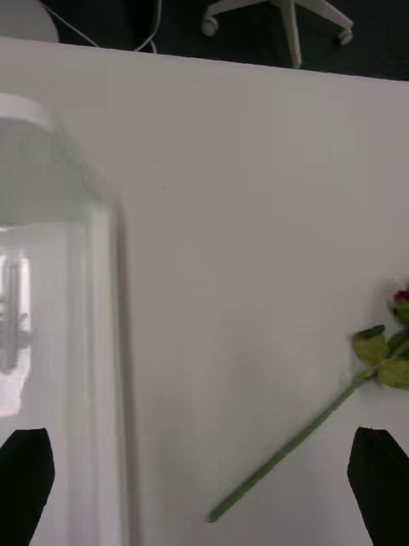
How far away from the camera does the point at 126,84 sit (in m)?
0.328

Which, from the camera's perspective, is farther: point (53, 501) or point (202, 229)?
point (202, 229)

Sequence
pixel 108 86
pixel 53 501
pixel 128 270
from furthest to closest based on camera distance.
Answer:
pixel 108 86
pixel 128 270
pixel 53 501

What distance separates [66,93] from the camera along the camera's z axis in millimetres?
310

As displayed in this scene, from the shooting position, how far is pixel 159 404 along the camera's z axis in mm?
261

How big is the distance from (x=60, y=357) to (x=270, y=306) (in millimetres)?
179

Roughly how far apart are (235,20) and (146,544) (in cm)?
173.0

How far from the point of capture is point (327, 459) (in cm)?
28.1

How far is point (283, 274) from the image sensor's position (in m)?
0.316

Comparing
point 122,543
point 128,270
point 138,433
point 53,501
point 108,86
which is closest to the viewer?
point 122,543

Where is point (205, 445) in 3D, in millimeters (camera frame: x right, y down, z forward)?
(2, 135, 261)

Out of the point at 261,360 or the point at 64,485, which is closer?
the point at 64,485

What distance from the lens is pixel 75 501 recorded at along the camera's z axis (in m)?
0.218

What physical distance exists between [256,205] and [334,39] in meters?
1.648

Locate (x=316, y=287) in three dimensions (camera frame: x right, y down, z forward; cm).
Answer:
(10.9, 1.4, 32.1)

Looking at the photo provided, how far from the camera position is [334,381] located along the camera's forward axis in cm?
30.1

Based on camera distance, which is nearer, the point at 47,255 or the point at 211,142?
the point at 47,255

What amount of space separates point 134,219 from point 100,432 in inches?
6.72

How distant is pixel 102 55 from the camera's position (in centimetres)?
33.0

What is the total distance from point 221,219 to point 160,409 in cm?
17.3

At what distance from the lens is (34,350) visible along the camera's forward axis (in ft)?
0.779

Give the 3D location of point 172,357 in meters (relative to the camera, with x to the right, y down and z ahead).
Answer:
(-0.024, 0.068, 0.272)

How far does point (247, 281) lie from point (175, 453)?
0.154m
